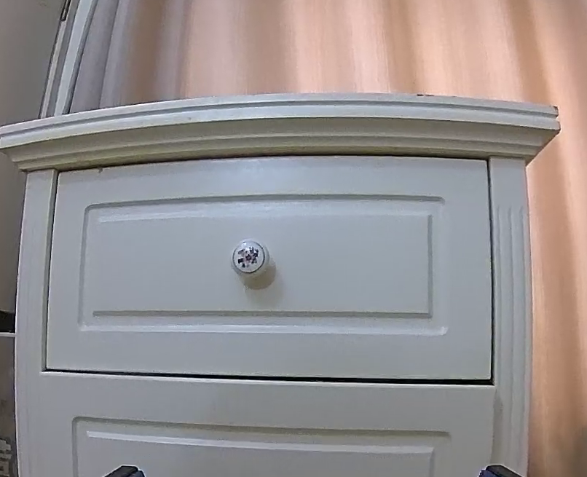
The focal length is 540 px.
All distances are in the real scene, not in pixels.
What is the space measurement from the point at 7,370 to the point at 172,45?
75.1 centimetres

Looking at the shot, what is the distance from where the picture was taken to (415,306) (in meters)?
0.427

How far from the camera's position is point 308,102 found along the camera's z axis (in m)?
0.439

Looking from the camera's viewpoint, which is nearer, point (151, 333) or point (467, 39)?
point (151, 333)

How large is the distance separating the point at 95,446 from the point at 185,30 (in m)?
0.911

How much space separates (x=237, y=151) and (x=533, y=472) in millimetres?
717

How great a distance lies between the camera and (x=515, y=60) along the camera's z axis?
0.962 metres

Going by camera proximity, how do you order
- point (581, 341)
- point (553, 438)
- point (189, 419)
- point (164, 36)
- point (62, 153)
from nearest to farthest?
point (189, 419) < point (62, 153) < point (553, 438) < point (581, 341) < point (164, 36)

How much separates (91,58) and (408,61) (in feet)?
2.022

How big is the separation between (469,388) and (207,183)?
27.7 cm

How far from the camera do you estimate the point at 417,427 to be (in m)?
0.396

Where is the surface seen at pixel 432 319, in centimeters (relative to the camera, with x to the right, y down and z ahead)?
(11.2, 6.4, 42.6)

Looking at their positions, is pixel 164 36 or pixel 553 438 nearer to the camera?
pixel 553 438

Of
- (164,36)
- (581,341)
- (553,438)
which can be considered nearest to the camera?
(553,438)

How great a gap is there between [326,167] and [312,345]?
149mm

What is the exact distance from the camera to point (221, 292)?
0.446m

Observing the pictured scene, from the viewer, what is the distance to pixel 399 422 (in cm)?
39.8

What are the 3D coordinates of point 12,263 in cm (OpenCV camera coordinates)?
(-56.7, 3.0, 99.1)

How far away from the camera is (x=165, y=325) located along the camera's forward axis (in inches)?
17.66

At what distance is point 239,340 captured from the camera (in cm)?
43.5

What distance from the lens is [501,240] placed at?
1.409 feet

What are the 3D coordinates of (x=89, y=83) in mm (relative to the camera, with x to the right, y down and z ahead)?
(-397, -319, 989)
